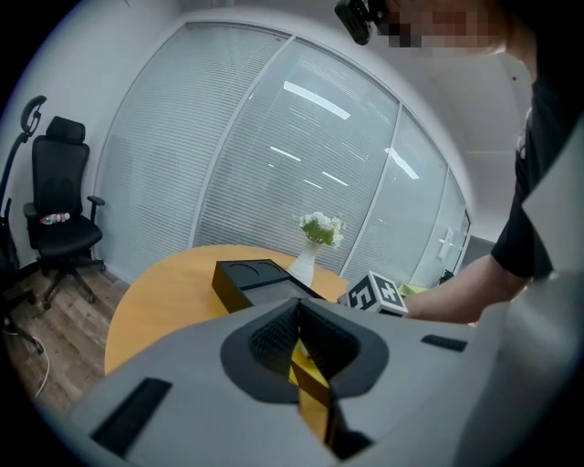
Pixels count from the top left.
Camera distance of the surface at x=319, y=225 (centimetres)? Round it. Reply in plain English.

The z-distance from the camera to the surface at x=319, y=225 is 42 centimetres.

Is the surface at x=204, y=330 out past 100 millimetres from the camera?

No.

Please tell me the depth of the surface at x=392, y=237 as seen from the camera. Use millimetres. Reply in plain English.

The surface at x=392, y=237 appears at a camera distance of 1085 millimetres.

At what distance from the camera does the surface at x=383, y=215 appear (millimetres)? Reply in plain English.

The camera sees the surface at x=383, y=215 at a depth of 1007 millimetres.

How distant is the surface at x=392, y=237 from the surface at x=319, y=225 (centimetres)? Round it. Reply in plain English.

The surface at x=392, y=237 lies at a distance from the surface at x=319, y=225 of about 106 centimetres.

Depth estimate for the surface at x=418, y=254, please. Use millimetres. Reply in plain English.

In this image, the depth of the surface at x=418, y=254 is roughly 1241 millimetres.

